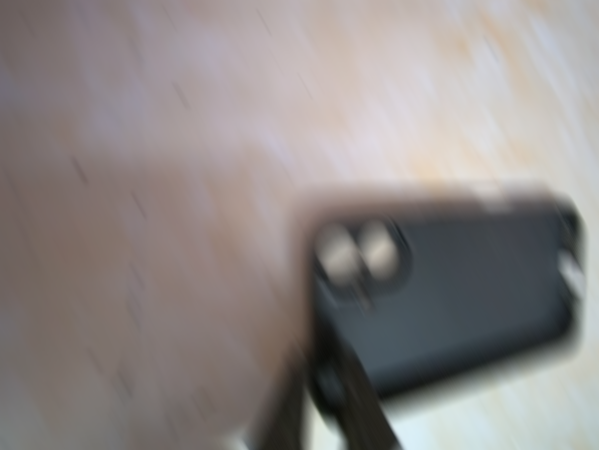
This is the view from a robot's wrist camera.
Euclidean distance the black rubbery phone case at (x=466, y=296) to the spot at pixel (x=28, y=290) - 0.159 m
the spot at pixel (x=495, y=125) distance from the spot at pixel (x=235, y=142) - 0.120 m
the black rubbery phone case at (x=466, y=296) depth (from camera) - 0.112 m
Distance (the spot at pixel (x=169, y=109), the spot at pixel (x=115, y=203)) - 0.032 m
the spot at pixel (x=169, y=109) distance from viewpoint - 0.084 m
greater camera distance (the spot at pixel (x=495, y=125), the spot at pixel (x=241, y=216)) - the spot at pixel (x=495, y=125)
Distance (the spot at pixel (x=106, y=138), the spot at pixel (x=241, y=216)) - 0.044 m
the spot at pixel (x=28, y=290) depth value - 0.080 m
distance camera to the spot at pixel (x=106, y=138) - 0.081 m
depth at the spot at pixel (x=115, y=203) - 0.082 m
